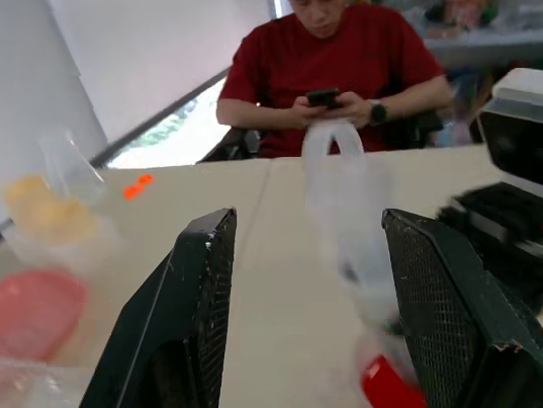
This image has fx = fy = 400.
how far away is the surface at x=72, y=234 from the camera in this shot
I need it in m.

Looks like 0.462 metres.

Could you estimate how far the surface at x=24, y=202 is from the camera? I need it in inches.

I'd estimate 18.7 inches.

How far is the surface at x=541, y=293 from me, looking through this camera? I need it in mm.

The camera is 178 millimetres from the surface at x=541, y=293.

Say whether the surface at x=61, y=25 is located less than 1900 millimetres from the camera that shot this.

yep

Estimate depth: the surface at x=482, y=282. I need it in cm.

Depth: 6.7 centimetres.

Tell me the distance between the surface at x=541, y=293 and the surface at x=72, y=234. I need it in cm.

Estimated: 45.3 centimetres.

